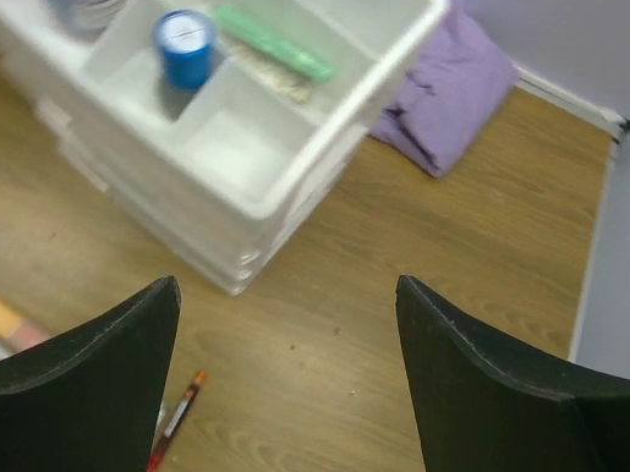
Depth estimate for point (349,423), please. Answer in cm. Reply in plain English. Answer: Point (349,423) lies at roughly 45.3cm from the camera.
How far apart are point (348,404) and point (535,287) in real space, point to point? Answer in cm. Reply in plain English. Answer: Between point (348,404) and point (535,287), the distance is 24.8cm.
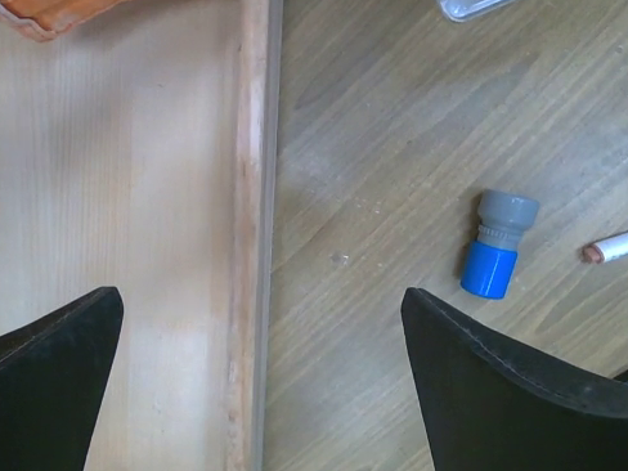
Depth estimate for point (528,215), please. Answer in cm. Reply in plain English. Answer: Point (528,215) lies at roughly 30.2cm from the camera.
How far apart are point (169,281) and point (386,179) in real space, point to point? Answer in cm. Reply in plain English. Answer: Between point (169,281) and point (386,179), the distance is 16.5cm.
